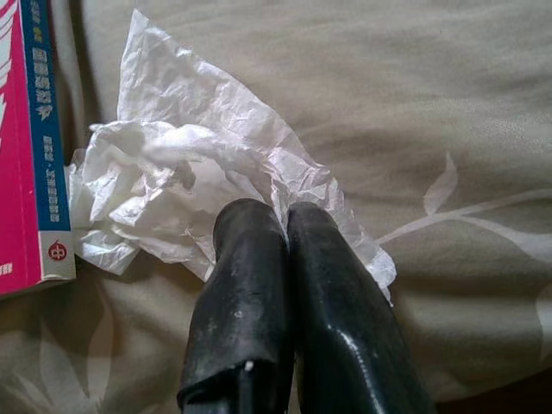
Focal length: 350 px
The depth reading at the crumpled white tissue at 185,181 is 12 centimeters.
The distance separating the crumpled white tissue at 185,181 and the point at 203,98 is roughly 4 centimeters.
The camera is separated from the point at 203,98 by 13 centimeters.
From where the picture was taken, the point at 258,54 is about 13 centimeters away.
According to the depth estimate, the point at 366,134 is 12 centimeters from the camera.
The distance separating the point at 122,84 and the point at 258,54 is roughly 6 centimeters.
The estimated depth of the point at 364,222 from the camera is 12 centimeters.
